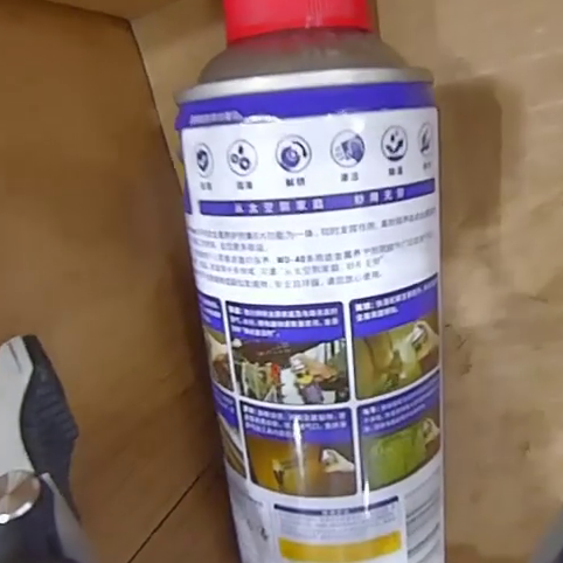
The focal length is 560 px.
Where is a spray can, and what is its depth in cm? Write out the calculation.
Pixel: (314, 320)
Edge pixels: (195, 287), (441, 271)
Size in the image = sqrt((441 - 195)^2 + (287 - 271)^2) = 247 px
Actual size: about 5.8 cm
Depth = focal length * actual size / size in the image = 560 * 5.8 / 247 = 13.1 cm
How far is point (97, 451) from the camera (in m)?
0.137
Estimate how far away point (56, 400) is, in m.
0.108
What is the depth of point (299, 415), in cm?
12.9
